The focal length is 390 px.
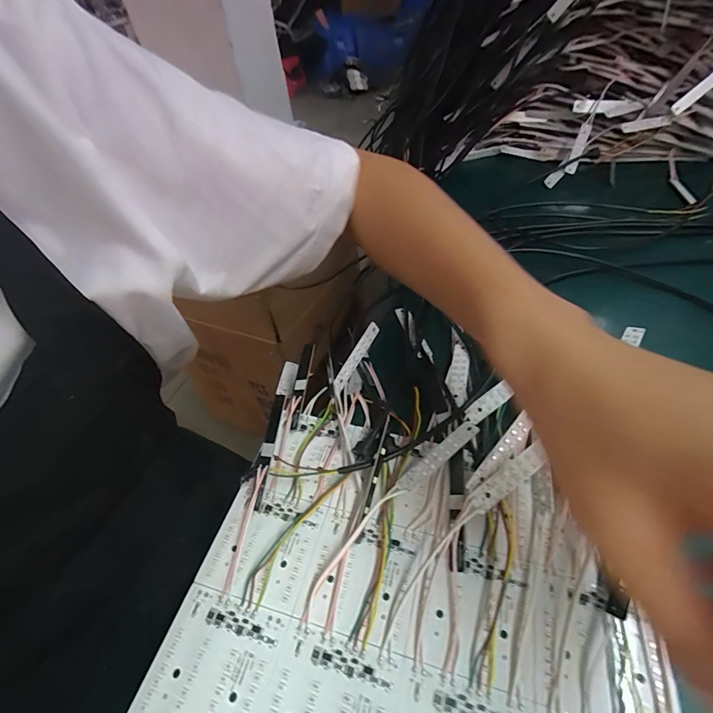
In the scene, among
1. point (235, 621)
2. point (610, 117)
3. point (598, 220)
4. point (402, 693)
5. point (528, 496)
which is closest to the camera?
point (402, 693)

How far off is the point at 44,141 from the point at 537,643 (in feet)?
1.008

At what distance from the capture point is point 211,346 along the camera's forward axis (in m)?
0.840

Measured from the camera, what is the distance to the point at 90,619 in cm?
25.3

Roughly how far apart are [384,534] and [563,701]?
4.01 inches

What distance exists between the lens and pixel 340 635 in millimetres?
191

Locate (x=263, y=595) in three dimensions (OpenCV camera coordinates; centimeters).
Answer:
(-4.8, 12.4, 20.4)

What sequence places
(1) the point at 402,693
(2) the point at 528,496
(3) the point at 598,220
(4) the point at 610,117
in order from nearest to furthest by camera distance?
(1) the point at 402,693, (2) the point at 528,496, (3) the point at 598,220, (4) the point at 610,117

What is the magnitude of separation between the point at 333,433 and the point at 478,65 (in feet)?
1.724

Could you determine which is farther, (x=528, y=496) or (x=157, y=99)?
(x=528, y=496)

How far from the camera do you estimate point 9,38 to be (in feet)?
0.486

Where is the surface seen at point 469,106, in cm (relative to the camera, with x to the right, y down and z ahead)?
(14.9, -33.1, 51.9)

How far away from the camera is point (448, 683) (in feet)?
0.576

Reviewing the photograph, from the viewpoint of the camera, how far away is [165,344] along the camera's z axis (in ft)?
0.835

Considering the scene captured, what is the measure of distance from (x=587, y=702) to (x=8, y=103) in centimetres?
33.7

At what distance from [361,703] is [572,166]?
549 millimetres

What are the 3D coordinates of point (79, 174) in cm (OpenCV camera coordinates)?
(-12.0, -7.9, 17.0)

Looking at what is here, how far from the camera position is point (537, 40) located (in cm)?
45.7

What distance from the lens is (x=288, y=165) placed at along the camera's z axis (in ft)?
0.771

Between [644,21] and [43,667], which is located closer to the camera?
[43,667]

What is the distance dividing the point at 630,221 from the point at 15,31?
48.9cm

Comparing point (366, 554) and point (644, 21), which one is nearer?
point (366, 554)

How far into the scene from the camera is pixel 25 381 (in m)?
0.171
